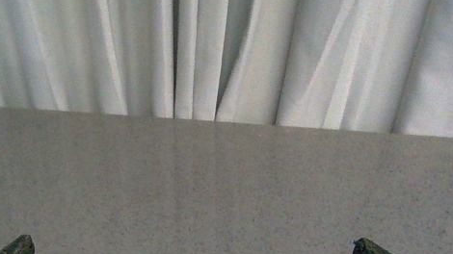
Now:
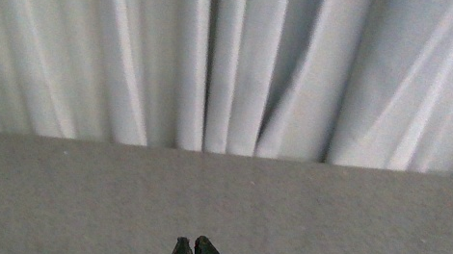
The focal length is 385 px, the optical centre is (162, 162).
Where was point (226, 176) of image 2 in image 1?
[191, 135]
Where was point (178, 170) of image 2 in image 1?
[152, 131]
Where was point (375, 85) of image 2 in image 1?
[304, 55]
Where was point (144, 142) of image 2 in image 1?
[125, 112]
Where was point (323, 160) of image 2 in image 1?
[272, 123]
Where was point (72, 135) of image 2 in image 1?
[66, 108]
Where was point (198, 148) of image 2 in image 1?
[169, 116]
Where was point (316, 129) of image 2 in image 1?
[266, 97]
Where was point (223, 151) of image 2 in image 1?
[189, 117]
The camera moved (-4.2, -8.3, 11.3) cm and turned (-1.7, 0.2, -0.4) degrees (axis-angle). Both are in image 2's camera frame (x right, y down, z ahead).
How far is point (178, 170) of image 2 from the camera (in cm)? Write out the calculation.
In image 1: (152, 131)
Lens distortion: small
Without the rotation = (152, 131) rotated by (1.7, -0.2, 0.4) degrees = (151, 119)
Shift in y = 119 - 170 = -51 px
Pixels from centre = 119 - 162 = -43 px
Depth = (focal length · move down - pixels from centre · move ahead) / shift = (385 · (-8.3) - (-43) · 11.3) / (-51) = (-3195.5 - (-485.9)) / (-51) = -2709.6 / (-51) = 53.1 cm
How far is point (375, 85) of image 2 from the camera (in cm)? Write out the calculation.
In image 1: (304, 55)
Lens distortion: small
Without the rotation = (304, 55) rotated by (1.7, -0.2, 0.4) degrees = (304, 44)
Shift in x = 304 - 375 = -71 px
Pixels from centre = 304 - 162 = 142 px
Depth = (focal length · move right - pixels from centre · move ahead) / shift = (385 · (-4.2) - 142 · 11.3) / (-71) = (-1617 - 1604.6) / (-71) = -3221.6 / (-71) = 45.4 cm
